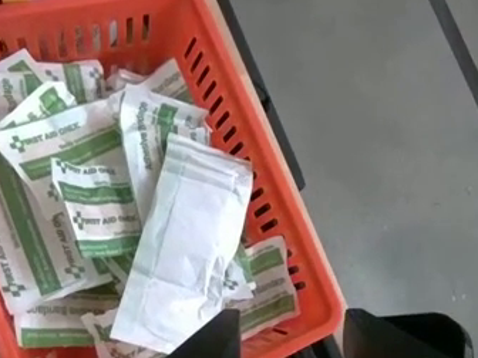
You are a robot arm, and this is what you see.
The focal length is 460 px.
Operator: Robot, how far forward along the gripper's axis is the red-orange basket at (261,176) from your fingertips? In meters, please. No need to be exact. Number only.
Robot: 0.09
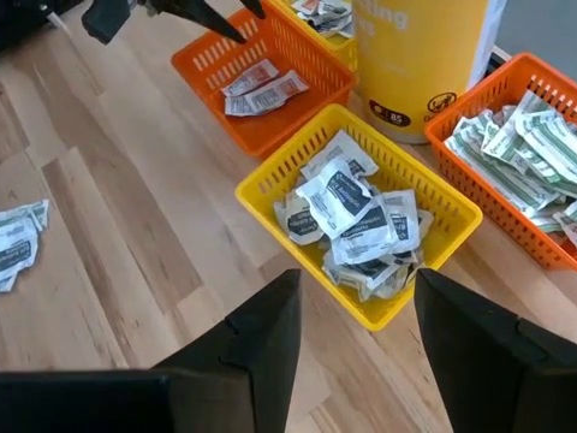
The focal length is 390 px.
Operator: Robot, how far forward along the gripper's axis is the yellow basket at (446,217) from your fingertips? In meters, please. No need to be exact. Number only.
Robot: 0.18
